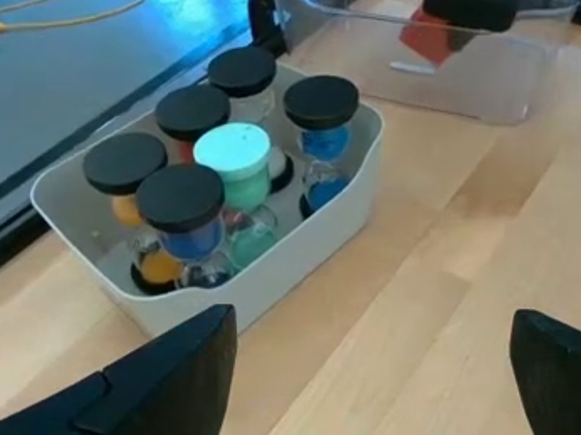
If a pan meant to centre the bottle @ (126,157) went the right way but far too far, which edge of the view would the bottle @ (126,157) drift toward, left or right?
Right

Which side of the blue-filled jar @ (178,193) do I put my fingers on to slide it farther from the gripper, left or right, in the camera view?
Right

Looking at this photo's reflection in a mirror, which side of the picture is the white plastic bin @ (71,205) on, left or right?
Right

